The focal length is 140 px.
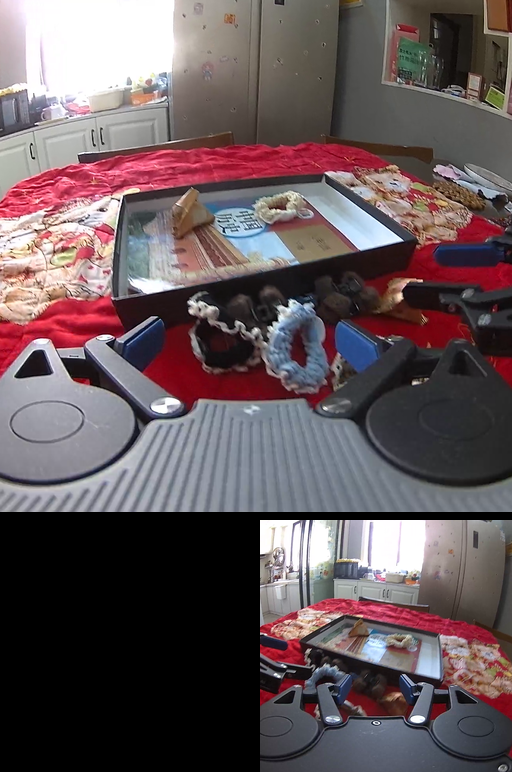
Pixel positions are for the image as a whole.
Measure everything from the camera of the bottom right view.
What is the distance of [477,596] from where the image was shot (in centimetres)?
120.0

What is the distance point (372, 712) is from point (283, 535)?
4.56 metres

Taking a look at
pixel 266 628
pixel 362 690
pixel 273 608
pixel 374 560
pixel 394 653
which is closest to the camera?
pixel 362 690

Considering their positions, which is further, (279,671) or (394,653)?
(394,653)

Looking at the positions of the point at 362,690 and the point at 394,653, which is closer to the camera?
the point at 362,690

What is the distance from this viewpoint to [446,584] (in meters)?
1.27

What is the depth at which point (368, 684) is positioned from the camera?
0.24 m

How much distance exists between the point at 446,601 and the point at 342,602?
1.08 meters

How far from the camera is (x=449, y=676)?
303mm

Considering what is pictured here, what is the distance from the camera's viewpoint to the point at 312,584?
1.79 metres

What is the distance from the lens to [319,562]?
180.2cm

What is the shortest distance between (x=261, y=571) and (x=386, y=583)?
3.53 metres

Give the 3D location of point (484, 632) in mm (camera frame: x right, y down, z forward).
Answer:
(477, -61, 574)

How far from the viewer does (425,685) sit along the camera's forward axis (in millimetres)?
94

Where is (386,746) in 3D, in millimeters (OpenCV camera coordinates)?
(1, 36, 42)

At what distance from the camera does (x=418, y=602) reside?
1.45 m

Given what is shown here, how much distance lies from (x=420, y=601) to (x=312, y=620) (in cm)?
119.5

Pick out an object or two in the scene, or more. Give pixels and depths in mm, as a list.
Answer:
- shallow black box (439, 656): 318 mm
- tan clip (394, 702): 194 mm
- blue scrunchie (324, 673): 222 mm
- cream scrunchie (400, 640): 405 mm
